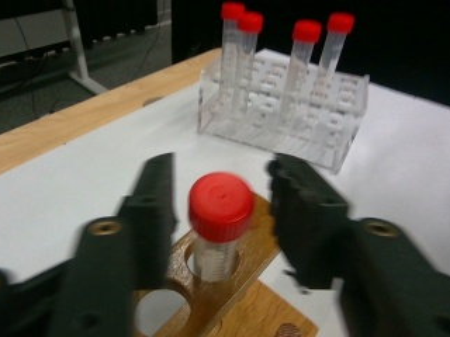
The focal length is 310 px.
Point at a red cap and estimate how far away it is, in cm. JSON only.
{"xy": [221, 195], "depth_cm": 8.3}
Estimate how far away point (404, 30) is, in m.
0.814
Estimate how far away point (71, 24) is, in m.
1.499
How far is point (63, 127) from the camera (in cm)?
38.2
